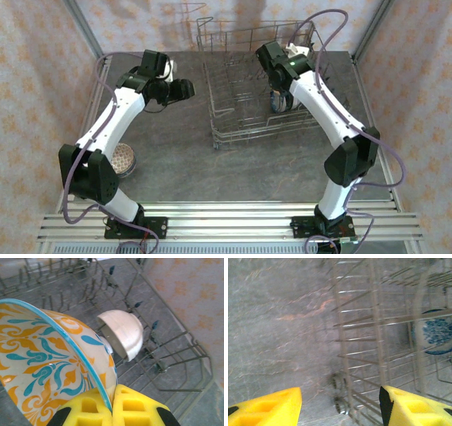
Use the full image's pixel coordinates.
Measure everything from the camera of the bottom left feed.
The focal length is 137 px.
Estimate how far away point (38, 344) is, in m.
0.13
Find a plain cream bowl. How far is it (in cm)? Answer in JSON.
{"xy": [123, 332], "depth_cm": 23.8}
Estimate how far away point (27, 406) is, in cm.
13.0
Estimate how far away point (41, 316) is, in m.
0.06
